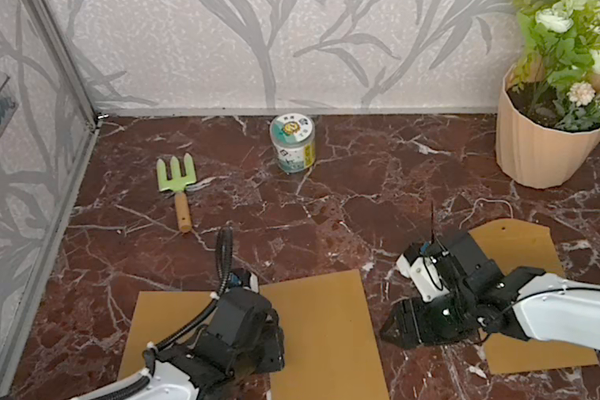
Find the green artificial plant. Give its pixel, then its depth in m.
(573, 43), 0.928 m
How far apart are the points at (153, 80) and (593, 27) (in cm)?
83.7
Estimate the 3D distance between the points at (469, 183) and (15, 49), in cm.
85.2
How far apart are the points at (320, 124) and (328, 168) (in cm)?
11.5
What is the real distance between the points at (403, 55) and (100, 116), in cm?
65.4
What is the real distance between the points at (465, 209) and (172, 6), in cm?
65.6
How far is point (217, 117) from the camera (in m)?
1.226
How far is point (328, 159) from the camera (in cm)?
115.7
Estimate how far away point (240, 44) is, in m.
1.139
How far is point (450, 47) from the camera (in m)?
1.157
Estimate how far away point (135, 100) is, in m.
1.250
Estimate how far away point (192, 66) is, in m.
1.183
